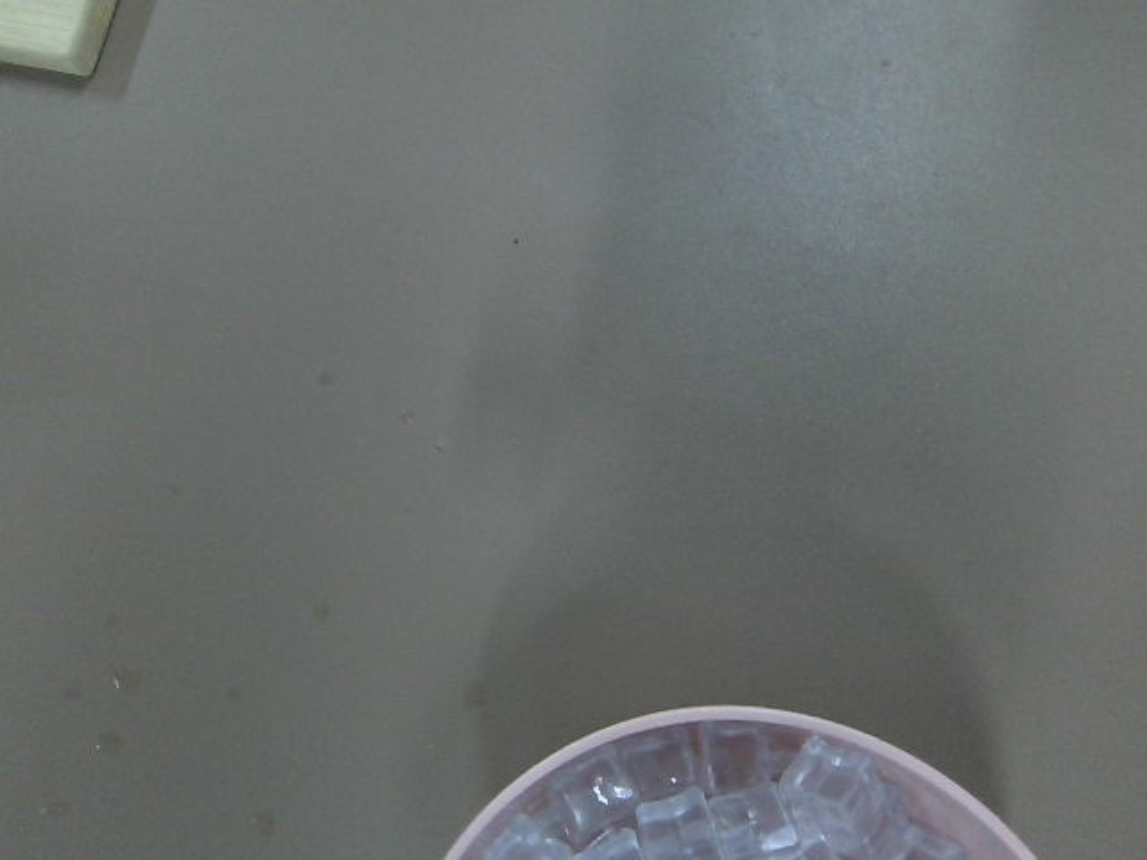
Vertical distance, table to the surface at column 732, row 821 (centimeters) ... 5.8
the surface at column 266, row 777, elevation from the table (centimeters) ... 0.0
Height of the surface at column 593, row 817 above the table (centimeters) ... 5.9
